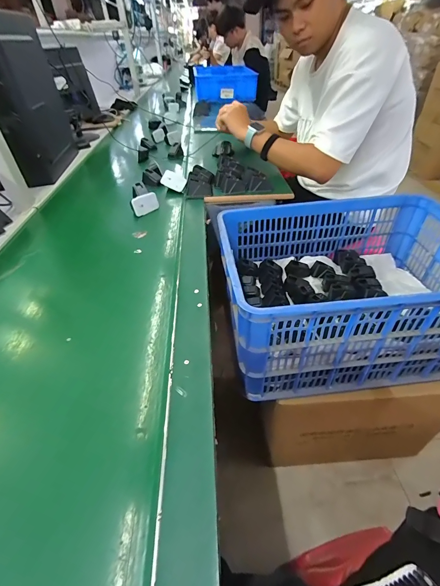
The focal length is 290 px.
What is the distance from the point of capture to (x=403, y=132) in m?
0.839

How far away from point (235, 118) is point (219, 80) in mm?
1173

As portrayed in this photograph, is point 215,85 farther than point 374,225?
Yes

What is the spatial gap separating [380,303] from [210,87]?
72.07 inches

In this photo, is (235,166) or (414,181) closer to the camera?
(235,166)

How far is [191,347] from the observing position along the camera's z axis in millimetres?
411

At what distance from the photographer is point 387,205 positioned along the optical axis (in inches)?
31.53

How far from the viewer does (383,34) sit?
0.721 metres

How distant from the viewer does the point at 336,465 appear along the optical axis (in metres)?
0.919

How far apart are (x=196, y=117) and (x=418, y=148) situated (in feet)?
5.899

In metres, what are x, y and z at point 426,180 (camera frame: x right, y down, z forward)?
(1.632, -0.889, 2.317)

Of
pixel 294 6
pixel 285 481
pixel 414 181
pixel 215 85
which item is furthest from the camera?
pixel 414 181

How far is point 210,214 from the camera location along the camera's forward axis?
31.70 inches

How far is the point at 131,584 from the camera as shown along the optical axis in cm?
23.8

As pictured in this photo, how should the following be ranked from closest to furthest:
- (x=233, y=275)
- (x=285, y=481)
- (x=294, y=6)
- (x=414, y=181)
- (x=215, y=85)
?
(x=233, y=275)
(x=294, y=6)
(x=285, y=481)
(x=215, y=85)
(x=414, y=181)

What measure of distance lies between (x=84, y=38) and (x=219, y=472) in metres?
2.756

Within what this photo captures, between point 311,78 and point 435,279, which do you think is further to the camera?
point 311,78

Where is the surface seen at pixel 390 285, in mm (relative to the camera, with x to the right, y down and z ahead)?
(471, -20, 810)

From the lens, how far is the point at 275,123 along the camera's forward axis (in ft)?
3.831

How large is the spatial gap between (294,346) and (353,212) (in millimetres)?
480

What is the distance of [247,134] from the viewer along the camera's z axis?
862mm

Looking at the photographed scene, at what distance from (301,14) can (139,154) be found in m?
0.626

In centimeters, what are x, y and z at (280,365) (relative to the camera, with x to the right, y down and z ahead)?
(13.1, 15.8, 63.7)
